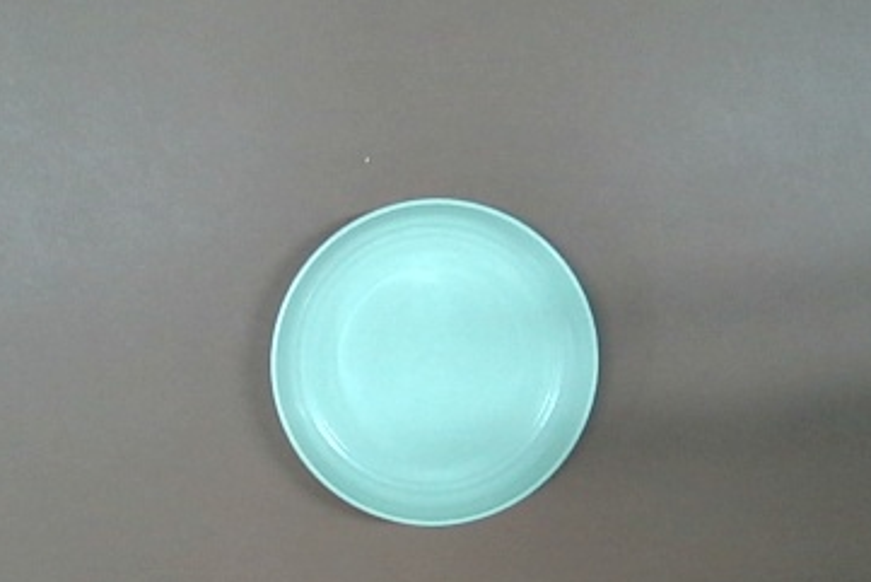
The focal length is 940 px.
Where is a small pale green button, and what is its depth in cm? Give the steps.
Position in the image: (435, 351)
Endpoints: (319, 478), (551, 246)
Size in the image = sqrt((551 - 319)^2 + (478 - 246)^2) = 328 px
Physical size: about 18.3 cm
Depth = focal length * physical size / size in the image = 940 * 18.3 / 328 = 52.4 cm
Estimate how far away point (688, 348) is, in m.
0.531
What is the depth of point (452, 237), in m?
0.521
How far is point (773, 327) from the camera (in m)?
0.527
